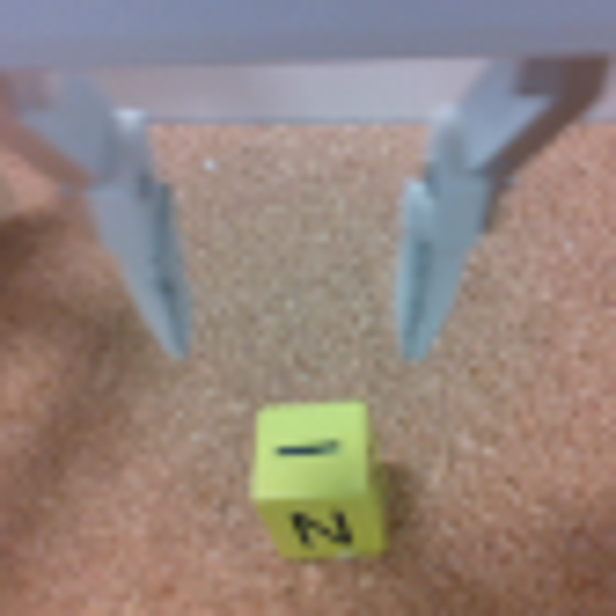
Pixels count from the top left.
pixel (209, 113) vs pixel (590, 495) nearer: pixel (590, 495)
